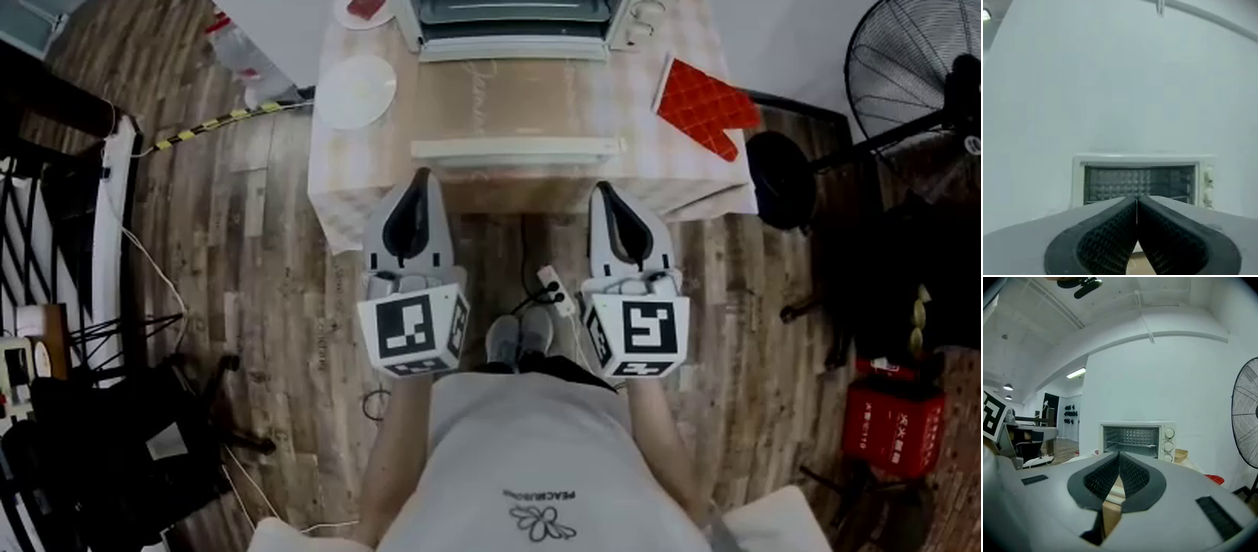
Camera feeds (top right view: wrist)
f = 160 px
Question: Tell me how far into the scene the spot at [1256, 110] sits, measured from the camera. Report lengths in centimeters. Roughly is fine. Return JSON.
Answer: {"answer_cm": 95}

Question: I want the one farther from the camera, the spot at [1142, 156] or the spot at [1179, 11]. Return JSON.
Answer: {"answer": "spot at [1179, 11]"}

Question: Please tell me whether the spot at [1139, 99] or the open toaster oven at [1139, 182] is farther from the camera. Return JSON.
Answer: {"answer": "spot at [1139, 99]"}

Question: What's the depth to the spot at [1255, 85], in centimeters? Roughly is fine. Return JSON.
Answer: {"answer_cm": 97}

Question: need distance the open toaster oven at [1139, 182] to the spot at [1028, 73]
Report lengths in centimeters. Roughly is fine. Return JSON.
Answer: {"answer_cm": 74}

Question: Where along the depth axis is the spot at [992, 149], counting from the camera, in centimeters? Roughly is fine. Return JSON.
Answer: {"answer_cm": 66}

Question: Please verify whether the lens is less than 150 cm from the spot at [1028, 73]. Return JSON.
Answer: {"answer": true}

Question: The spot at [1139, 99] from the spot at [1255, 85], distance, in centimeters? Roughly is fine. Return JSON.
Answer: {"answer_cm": 101}

